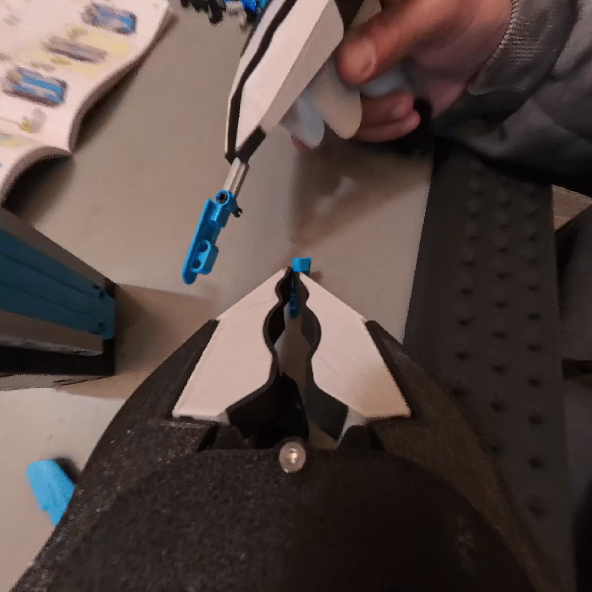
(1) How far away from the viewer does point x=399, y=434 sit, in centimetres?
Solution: About 5.9 cm.
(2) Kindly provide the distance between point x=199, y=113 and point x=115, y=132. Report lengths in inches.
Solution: About 2.6 in.
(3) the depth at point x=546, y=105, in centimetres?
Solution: About 18.0 cm.
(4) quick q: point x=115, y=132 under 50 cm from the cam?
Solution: Yes.
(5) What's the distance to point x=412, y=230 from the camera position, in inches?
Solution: About 7.8 in.
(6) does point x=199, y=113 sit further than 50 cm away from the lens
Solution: No.
